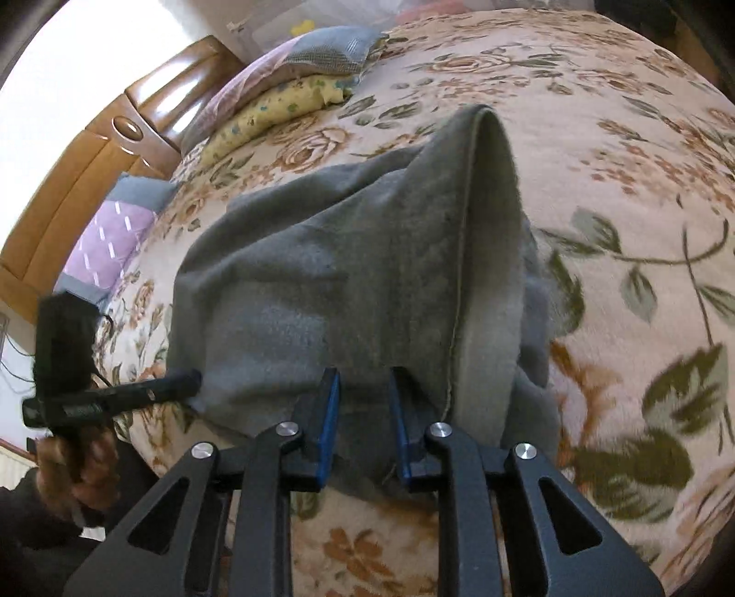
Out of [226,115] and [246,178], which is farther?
[226,115]

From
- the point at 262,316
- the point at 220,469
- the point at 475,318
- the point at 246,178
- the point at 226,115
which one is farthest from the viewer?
the point at 226,115

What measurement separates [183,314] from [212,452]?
0.197 metres

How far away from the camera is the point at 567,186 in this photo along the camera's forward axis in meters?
0.167

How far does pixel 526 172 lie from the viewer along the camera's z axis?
0.193 metres

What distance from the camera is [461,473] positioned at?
2.28 inches

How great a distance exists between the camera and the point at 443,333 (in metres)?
0.108

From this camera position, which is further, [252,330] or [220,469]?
[252,330]

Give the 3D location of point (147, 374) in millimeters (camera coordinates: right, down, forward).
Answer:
(-301, 100, 297)

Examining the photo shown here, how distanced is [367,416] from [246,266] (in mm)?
129

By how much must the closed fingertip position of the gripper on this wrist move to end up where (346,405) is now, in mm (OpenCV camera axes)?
(-10, 14, 5)

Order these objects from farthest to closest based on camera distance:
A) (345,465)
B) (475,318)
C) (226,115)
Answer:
(226,115) > (345,465) > (475,318)

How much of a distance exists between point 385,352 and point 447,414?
0.135 feet

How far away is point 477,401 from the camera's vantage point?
0.092 meters

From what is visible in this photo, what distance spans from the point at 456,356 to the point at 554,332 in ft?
0.245

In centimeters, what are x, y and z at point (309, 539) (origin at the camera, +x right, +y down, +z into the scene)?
(-3.5, 14.9, 12.9)

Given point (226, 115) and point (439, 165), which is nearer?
point (439, 165)

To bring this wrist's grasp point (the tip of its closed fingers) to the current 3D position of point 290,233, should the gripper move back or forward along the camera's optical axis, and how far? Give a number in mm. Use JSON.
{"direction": "forward", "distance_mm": 49}

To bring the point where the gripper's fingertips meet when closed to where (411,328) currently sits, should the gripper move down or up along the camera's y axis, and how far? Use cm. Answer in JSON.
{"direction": "up", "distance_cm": 2.6}

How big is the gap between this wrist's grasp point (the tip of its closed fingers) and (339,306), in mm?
41

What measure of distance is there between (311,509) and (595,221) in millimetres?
266

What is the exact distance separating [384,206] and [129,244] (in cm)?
94.5

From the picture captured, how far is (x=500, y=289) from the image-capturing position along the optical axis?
97 mm

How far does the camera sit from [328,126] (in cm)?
41.4

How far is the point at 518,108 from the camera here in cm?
23.8

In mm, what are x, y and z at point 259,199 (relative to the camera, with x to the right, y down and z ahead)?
(-82, -81, 200)

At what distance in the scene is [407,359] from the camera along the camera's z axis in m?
0.117
